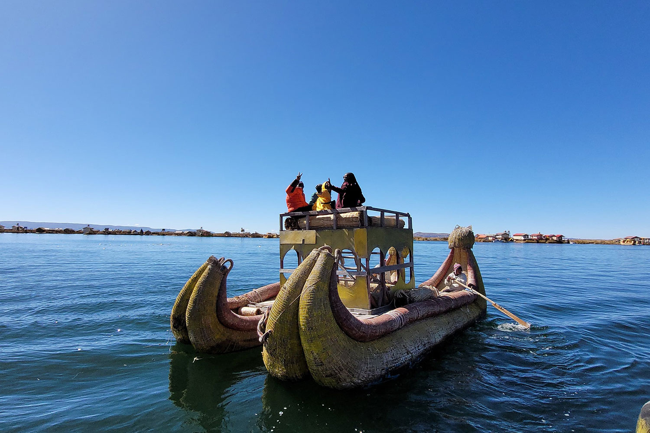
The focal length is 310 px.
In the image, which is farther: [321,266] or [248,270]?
[248,270]

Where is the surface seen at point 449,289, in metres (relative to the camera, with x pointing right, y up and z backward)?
(5.14, -3.03, -12.65)

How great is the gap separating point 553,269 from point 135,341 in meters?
44.8

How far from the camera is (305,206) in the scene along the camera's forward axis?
10.7m

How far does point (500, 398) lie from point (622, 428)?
7.06 feet

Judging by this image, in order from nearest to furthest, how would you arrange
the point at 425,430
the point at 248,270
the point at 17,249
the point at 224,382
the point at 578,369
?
the point at 425,430, the point at 224,382, the point at 578,369, the point at 248,270, the point at 17,249

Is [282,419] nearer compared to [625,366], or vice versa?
[282,419]

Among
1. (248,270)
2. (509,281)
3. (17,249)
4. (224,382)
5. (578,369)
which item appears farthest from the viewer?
(17,249)

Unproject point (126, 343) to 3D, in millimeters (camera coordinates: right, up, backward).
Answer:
(-6764, -4332, -10430)

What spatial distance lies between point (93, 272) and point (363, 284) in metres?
29.1

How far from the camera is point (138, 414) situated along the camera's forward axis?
6.23m

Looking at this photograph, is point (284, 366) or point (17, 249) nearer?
point (284, 366)

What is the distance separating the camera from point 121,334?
11.4m

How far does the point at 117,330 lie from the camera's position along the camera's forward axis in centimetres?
1184

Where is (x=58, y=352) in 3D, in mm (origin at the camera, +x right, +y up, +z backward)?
(-8262, -4222, -9484)

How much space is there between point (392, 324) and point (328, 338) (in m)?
2.21

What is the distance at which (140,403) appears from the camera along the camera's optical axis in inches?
262

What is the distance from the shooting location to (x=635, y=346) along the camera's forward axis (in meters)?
11.1

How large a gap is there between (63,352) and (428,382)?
10921 millimetres

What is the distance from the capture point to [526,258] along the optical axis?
58.4 meters

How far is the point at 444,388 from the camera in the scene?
7.50m

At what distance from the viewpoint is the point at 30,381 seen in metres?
7.73

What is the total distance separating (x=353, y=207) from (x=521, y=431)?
6.33 meters
